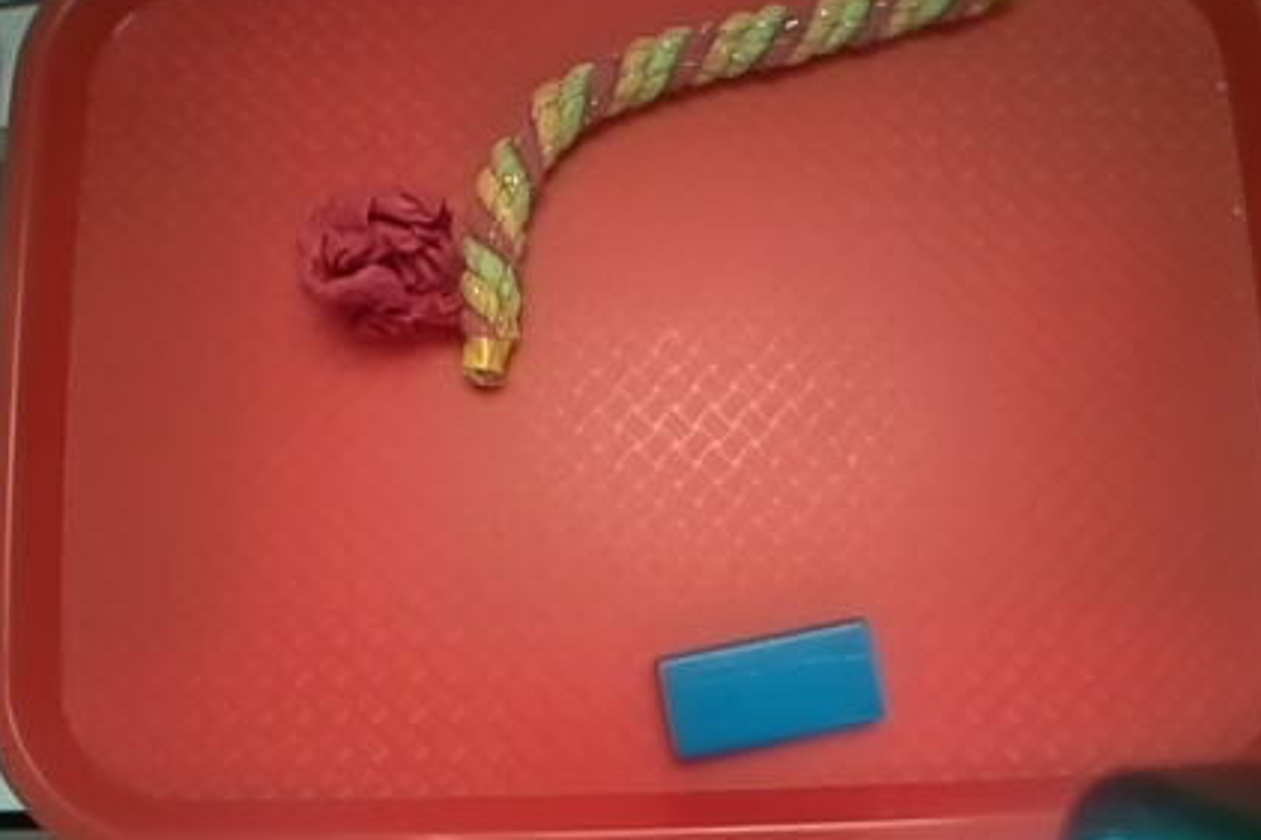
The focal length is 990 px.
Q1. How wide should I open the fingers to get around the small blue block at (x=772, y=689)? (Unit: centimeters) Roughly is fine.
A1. It measures about 3 centimeters.

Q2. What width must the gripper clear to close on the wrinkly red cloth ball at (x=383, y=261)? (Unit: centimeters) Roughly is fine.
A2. The wrinkly red cloth ball at (x=383, y=261): about 5 centimeters.

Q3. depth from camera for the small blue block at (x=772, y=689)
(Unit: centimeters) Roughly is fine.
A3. Approximately 28 centimeters.

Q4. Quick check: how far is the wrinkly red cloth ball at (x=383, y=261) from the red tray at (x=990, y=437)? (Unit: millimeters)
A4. It's about 187 millimeters.

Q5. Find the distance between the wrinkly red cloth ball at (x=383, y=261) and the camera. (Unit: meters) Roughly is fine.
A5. Maybe 0.28 meters.

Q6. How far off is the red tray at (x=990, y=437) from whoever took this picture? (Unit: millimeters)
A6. Close to 299 millimeters.

